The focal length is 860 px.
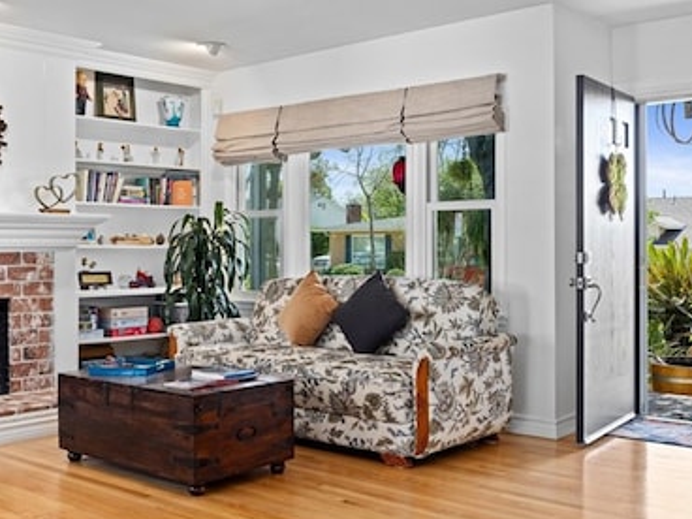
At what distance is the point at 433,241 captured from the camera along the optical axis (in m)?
5.63

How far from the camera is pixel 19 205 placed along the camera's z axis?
5.78m

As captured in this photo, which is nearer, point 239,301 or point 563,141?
point 563,141

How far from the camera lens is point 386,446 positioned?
14.4ft

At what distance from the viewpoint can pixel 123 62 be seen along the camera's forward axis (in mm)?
6395

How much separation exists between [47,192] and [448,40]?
2.85 metres

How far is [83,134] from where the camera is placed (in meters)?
6.45

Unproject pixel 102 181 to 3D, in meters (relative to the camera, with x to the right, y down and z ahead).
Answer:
(-1.76, -0.57, 6.36)

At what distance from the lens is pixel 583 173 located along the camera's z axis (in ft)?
15.5

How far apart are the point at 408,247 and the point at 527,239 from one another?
3.03 feet

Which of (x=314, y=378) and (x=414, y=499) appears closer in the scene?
(x=414, y=499)

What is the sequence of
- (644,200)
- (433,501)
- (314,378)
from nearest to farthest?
(433,501) < (314,378) < (644,200)

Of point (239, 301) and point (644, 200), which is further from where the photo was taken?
point (239, 301)

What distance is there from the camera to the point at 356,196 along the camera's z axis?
20.2ft

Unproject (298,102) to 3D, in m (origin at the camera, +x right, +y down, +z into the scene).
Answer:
(-0.35, -1.15, 6.33)

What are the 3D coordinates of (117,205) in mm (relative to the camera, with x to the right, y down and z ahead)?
(-1672, -394, 6432)

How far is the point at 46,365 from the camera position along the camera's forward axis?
5.87 metres

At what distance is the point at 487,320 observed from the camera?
16.0 ft

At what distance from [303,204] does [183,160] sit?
1.14 meters

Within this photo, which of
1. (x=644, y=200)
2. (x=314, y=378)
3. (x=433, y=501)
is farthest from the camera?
(x=644, y=200)

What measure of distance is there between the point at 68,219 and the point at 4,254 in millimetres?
450

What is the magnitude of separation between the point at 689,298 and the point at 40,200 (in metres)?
5.06

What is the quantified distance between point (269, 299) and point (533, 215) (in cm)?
188
